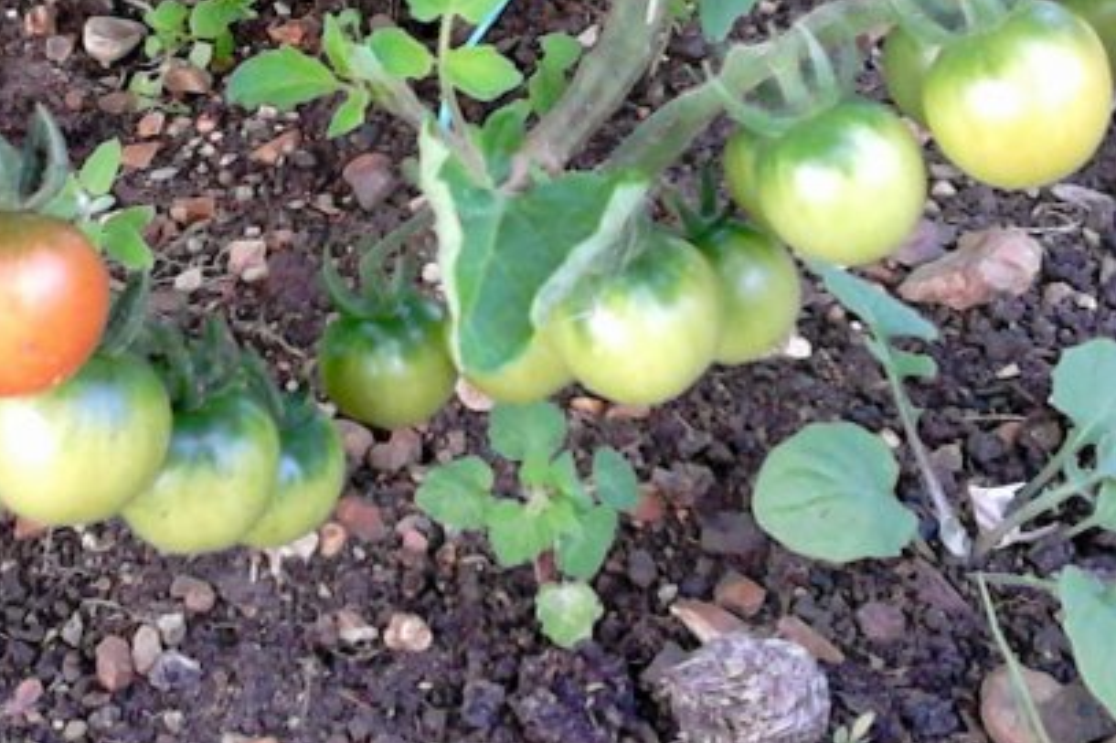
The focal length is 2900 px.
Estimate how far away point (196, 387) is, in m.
0.492
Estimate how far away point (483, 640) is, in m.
0.596
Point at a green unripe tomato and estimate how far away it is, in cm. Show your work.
Location: (832, 182)
Edges: (722, 174), (925, 190)
Size in pixels = sqrt((925 - 722)^2 + (190 - 174)^2) = 204 px
Real size ≈ 3.2 cm
Depth = focal length * real size / size in pixels = 2900 * 3.2 / 204 = 45.5 cm
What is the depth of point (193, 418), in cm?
48.8
